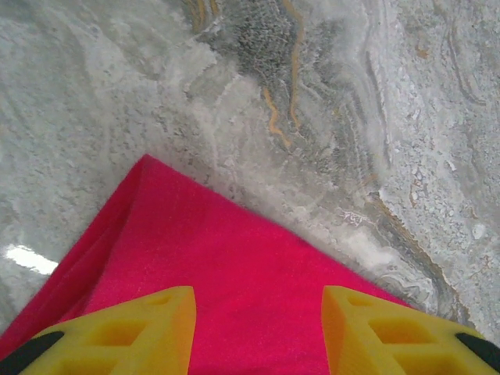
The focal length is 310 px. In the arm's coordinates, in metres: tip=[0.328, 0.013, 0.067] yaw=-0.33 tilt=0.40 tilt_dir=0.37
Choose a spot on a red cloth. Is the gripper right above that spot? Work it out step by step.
Red cloth: pixel (166, 232)
Spot straight below the gripper: (222, 243)
Offset right in the picture ≈ -0.025 m
Offset up in the picture ≈ 0.007 m
Picture right, in the arm's axes = (cos(yaw), sin(yaw)) = (cos(-0.33), sin(-0.33)) = (0.946, -0.324)
Picture up, in the arm's axes = (-sin(yaw), cos(yaw)) = (0.324, 0.946)
Move = offset right × picture right + offset up × picture up = -0.025 × (0.946, -0.324) + 0.007 × (0.324, 0.946) = (-0.021, 0.015) m
New position = tip + move = (0.328, 0.013) + (-0.021, 0.015) = (0.307, 0.028) m
Length of the move = √((-0.021)² + 0.015²) = 0.026 m
Lined up (within 0.02 m)? 0.026 ≥ 0.02, so no
